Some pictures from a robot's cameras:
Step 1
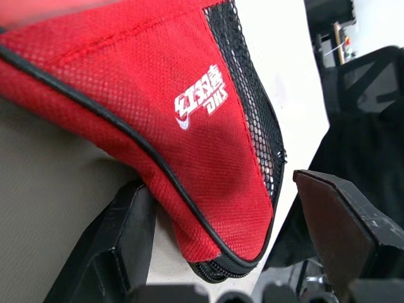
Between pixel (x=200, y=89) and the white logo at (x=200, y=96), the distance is 4 millimetres.
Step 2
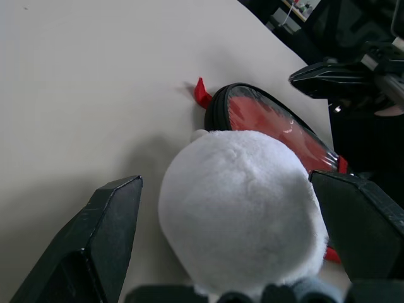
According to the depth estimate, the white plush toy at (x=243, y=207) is 92 millimetres from the camera.
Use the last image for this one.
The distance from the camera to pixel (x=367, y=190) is 73 millimetres.
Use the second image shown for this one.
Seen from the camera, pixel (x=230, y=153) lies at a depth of 101 millimetres.
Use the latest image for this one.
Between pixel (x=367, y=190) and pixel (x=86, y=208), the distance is 82 millimetres.
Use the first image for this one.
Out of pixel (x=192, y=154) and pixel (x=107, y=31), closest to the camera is pixel (x=107, y=31).
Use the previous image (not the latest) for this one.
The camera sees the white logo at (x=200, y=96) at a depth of 105 millimetres.
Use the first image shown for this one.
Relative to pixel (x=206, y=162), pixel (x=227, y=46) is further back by 41 millimetres.
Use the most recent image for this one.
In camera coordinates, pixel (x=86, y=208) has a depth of 70 millimetres.
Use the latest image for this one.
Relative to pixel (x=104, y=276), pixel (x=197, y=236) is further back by 30 millimetres.
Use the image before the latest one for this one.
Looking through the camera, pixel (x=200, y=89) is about 105 millimetres away.
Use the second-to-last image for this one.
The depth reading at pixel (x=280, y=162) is 177 millimetres.
